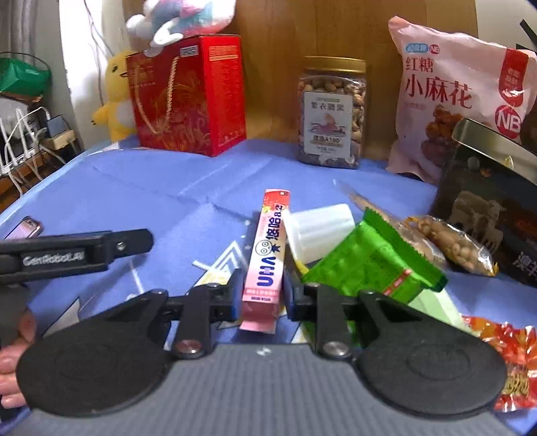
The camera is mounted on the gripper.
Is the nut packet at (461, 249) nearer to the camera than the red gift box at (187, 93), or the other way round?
the nut packet

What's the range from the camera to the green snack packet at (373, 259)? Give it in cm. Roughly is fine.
13 centimetres

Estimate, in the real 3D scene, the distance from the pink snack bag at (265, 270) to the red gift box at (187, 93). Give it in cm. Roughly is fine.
32 centimetres

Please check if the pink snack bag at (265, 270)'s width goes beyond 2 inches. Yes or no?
no

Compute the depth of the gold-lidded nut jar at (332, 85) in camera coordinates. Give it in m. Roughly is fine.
0.28 metres

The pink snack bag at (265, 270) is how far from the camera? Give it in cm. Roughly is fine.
14 centimetres

